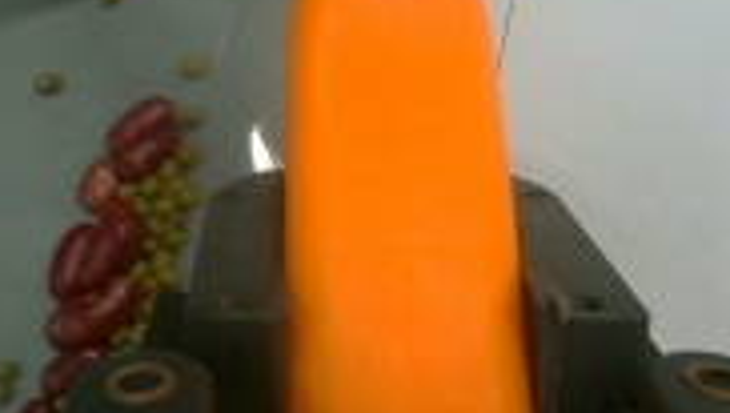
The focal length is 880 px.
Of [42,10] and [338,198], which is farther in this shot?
[42,10]

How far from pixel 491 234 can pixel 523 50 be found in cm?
12.4

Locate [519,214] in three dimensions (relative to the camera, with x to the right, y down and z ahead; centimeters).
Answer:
(1.6, 0.1, 9.6)

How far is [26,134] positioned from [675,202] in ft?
0.467

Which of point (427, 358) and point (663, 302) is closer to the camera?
point (427, 358)

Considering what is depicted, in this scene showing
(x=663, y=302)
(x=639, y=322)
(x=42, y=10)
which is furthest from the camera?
(x=42, y=10)

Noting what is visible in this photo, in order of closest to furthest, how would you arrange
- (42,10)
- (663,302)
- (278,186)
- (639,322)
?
(639,322)
(278,186)
(663,302)
(42,10)

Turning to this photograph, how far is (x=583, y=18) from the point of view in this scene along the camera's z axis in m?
0.205

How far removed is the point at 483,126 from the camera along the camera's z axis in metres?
0.091

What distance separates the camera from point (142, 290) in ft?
0.577

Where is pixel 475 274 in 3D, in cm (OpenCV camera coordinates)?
(1.0, 0.6, 8.4)

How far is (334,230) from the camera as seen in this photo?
85 mm

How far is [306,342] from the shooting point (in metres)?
0.080

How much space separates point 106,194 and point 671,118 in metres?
0.123

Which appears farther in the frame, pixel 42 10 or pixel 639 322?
pixel 42 10

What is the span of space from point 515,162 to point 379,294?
11.3 centimetres

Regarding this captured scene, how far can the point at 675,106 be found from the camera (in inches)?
7.68

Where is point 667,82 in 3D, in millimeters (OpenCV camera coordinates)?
(67, -28, 198)

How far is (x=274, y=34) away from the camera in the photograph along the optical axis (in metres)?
0.204

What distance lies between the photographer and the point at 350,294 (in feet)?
0.269

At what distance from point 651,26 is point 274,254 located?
14.6 cm

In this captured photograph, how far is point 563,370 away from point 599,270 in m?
0.012

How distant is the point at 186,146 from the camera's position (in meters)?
0.190
